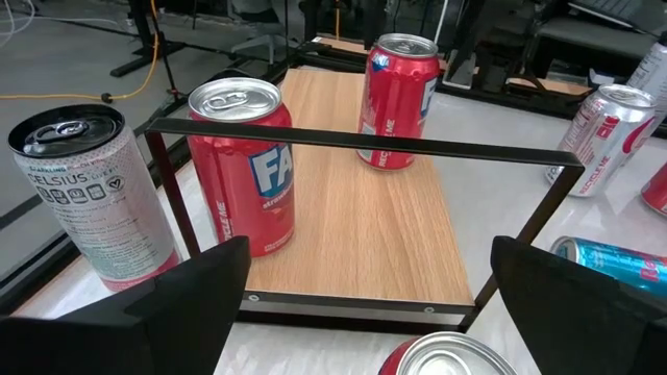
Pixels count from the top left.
To place the black-topped can near column 73, row 144 at the horizontal centre of the image, should we move it left or right?

right

Should the gripper move down or up in the image if it needs to back off from the blue can near column 638, row 269?

up

Should the robot move its gripper left or right to get away from the blue can near column 638, row 269?

left

Looking at the black-topped can near column 73, row 144, would the blue can near column 638, row 269 have to come closer to the camera or go farther from it to end up there?

closer

